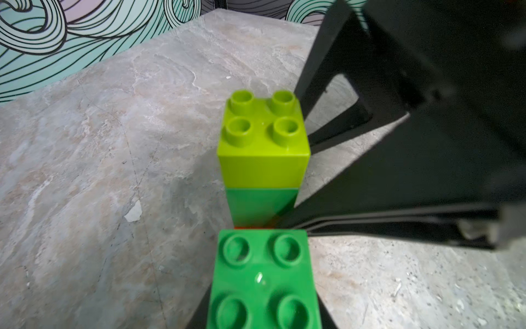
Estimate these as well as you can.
**Question:** Could you tell me whether the lime brick located at 263,150 would fit into a gap 3 inches wide? (yes/no)
**Answer:** Yes

**Question:** How far away from the viewer does the lime brick located at 263,150 sit? [inches]
**Answer:** 2.4 inches

**Question:** Tell me the distance between the camera and the green brick located at 263,290. [inches]
**Answer:** 2.2 inches

